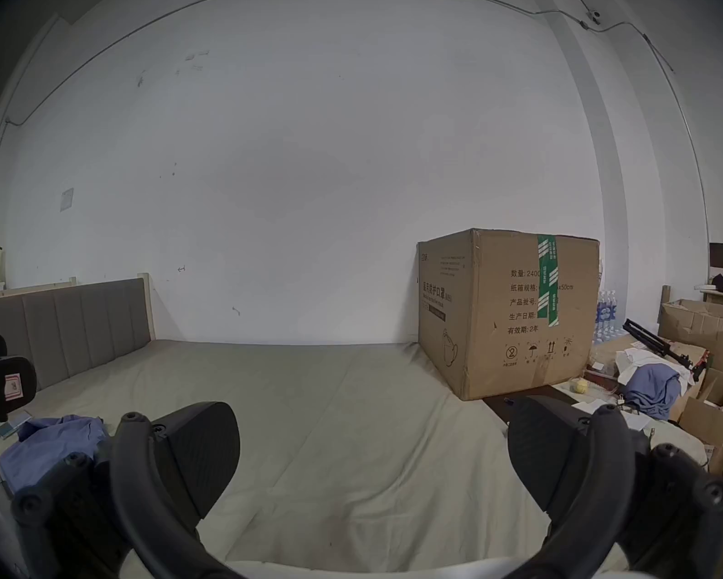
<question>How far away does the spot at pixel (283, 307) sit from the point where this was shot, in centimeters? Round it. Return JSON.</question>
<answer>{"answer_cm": 126}</answer>
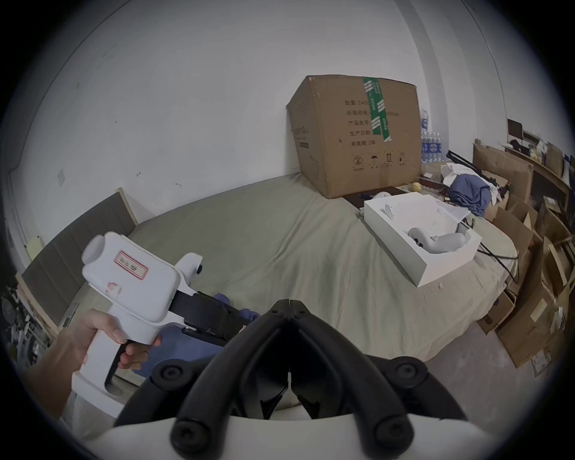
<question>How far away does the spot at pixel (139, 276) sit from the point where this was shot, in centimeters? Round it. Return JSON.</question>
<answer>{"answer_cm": 12}</answer>
